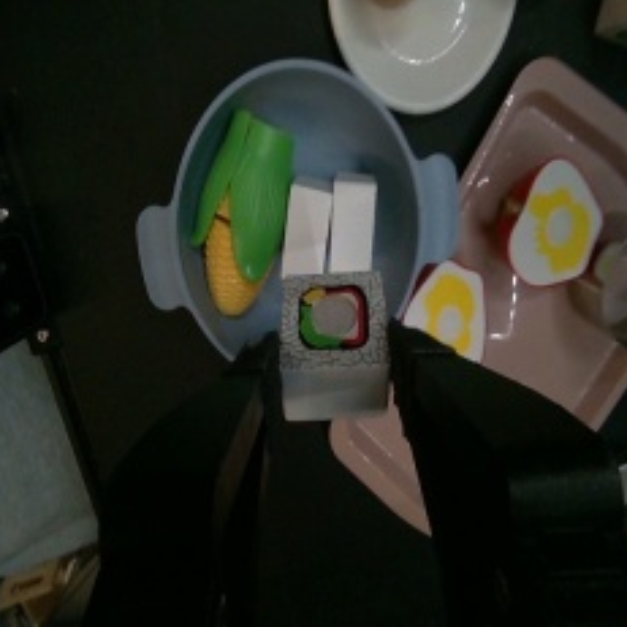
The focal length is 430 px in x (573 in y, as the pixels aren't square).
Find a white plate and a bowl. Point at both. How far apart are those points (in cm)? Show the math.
White plate: at (427, 52), depth ≈ 23.8 cm
Bowl: at (337, 123), depth ≈ 23.0 cm
Gap in the image plane ≈ 6.1 cm
Depth gap = 23.8 − 23.0 = 0.8 cm
Total distance = √(gap in the image plane² + depth gap²) = √(6.1² + 0.8²) = 6.2 cm
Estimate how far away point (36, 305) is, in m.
0.262
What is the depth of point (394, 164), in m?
0.215
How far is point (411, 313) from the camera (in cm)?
24.6
